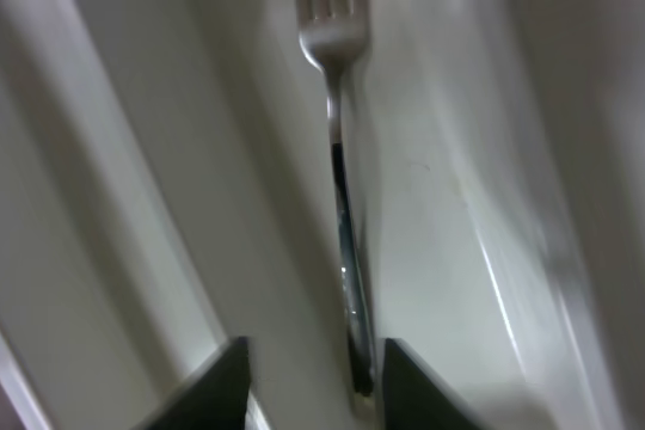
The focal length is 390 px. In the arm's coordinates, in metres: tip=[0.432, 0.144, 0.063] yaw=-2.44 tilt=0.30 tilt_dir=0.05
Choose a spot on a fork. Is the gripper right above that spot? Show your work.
Fork: pixel (332, 19)
Going straight down, the gripper lands at: (352, 259)
Offset right in the picture ≈ -0.010 m
Offset up in the picture ≈ 0.091 m
Picture right, in the arm's axes = (cos(yaw), sin(yaw)) = (cos(-2.44), sin(-2.44)) = (-0.764, -0.645)
Picture up, in the arm's axes = (-sin(yaw), cos(yaw)) = (0.645, -0.764)
Move = offset right * picture right + offset up * picture up = -0.010 * (-0.764, -0.645) + 0.091 * (0.645, -0.764) = (0.066, -0.063) m
Goal = tip + move = (0.432, 0.144) + (0.066, -0.063) = (0.498, 0.081) m
Distance to move = sqrt(0.066^2 + (-0.063)^2) = 0.091 m
Lined up (within 0.02 m)? 0.091 >= 0.02, so no
